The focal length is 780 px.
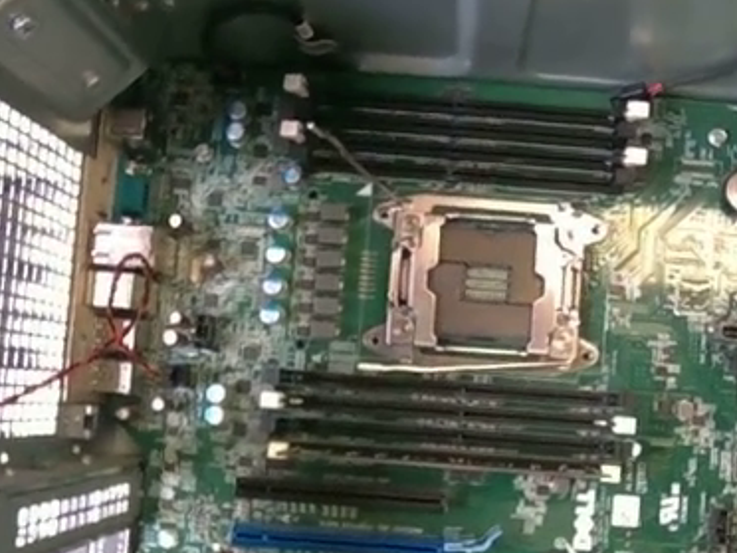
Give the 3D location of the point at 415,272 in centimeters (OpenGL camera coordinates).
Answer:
(2.1, 0.1, -34.1)

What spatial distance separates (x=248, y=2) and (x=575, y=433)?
0.217 meters

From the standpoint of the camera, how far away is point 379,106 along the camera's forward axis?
0.357 metres

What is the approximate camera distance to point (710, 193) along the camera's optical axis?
33.6cm

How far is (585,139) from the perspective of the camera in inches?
13.45

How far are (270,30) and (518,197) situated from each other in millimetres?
123

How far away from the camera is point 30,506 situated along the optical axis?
0.258 m

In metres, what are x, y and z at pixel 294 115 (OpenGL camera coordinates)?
(-0.031, 0.068, -0.353)

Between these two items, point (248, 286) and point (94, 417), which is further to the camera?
point (248, 286)

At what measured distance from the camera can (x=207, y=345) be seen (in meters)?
0.347

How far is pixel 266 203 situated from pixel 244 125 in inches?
1.40

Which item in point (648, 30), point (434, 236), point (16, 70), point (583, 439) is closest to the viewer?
point (16, 70)

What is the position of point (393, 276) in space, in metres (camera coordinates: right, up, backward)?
(0.011, 0.000, -0.341)

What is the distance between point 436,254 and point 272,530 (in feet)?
0.449

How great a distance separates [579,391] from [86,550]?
206 millimetres

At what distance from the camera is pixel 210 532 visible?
13.36 inches

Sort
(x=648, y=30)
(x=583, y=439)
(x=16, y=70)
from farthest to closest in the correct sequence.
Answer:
(x=583, y=439) > (x=648, y=30) > (x=16, y=70)

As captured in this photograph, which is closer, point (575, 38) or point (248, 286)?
point (575, 38)

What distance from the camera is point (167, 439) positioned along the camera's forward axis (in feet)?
1.141

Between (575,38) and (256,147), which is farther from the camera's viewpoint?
(256,147)

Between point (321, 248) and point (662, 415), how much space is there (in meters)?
0.166

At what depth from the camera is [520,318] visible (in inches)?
13.17

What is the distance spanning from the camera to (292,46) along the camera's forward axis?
1.145ft
